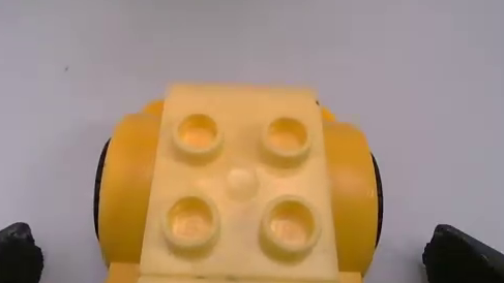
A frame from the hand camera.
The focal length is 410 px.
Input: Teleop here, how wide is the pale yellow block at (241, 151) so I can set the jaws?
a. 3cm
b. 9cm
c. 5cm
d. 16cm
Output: a.
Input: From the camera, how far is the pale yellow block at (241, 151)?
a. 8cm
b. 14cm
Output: a.
